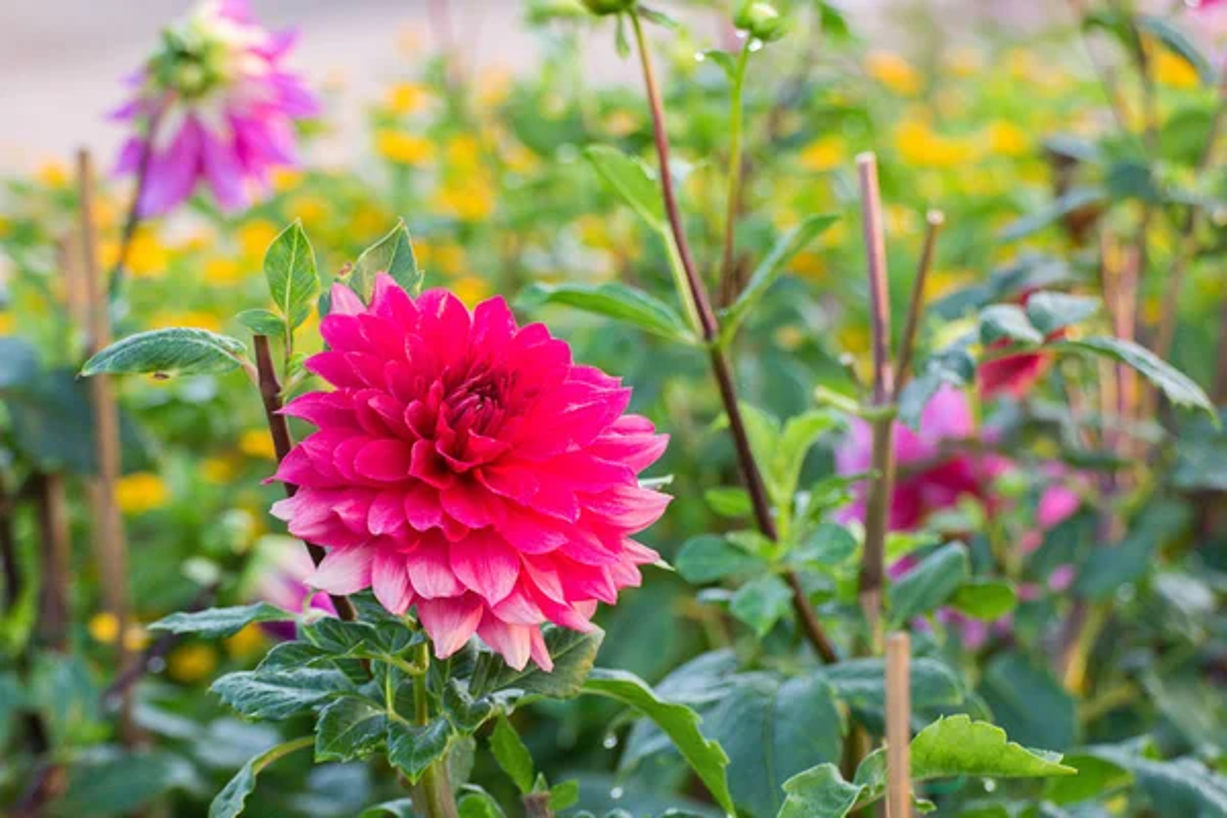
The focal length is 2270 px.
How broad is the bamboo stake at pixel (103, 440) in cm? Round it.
My estimate is 1 cm.
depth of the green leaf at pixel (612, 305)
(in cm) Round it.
It's roughly 99 cm from the lens.
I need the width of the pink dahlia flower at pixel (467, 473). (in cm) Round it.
Close to 14 cm.
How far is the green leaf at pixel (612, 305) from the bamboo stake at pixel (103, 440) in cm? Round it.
About 41 cm apart.
